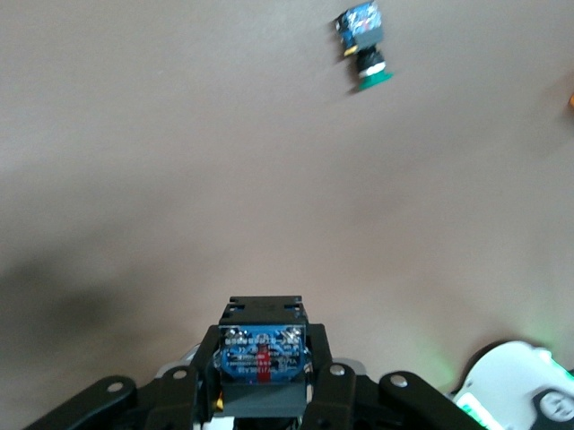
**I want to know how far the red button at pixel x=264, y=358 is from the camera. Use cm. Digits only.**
13.2

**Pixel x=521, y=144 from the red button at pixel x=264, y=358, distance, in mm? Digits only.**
500

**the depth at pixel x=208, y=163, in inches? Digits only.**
14.9

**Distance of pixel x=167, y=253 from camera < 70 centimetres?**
Yes

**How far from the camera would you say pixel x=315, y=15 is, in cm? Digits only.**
35.9

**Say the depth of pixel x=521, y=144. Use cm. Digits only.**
47.4

